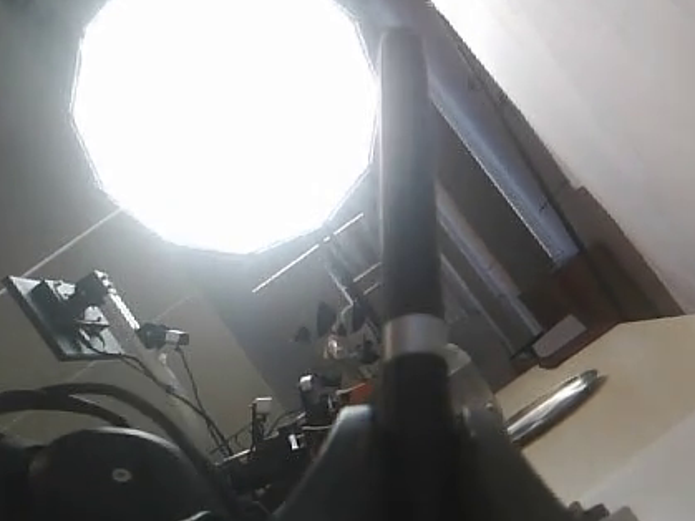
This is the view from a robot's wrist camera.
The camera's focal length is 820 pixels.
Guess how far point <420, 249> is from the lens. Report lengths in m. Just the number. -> 0.13
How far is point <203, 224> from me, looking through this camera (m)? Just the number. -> 2.51
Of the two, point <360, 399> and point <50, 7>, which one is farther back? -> point <50, 7>
